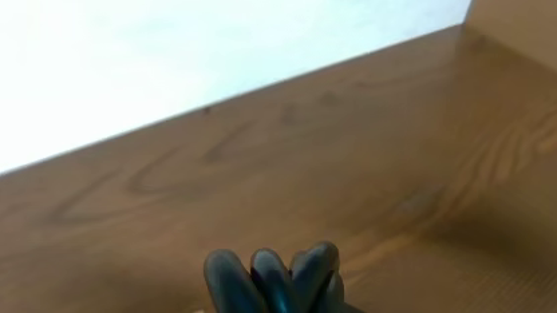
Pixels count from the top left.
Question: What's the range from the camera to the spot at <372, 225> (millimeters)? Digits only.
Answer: 509

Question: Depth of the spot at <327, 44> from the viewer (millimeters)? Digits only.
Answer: 748

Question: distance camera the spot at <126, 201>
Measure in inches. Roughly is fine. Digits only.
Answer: 20

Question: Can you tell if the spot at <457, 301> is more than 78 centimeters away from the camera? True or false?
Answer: False.

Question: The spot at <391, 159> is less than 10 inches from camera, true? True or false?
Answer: False.

